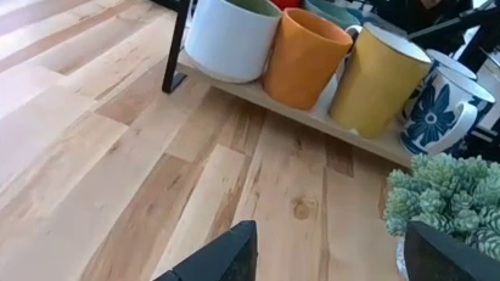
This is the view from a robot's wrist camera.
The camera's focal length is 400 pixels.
The orange mug near (313, 44) is approximately 0.08 meters in width.
End to end, the orange mug near (313, 44) spans about 0.12 meters.
Of the white mug near (234, 20) and the wooden board near (383, 145), the camera is farther from the wooden board.
Going straight from the wooden board near (383, 145) to the white mug near (234, 20) covers 0.24 meters.
The distance separating the yellow mug near (388, 63) and the flowered mug near (445, 117) is roughly 0.10 meters.
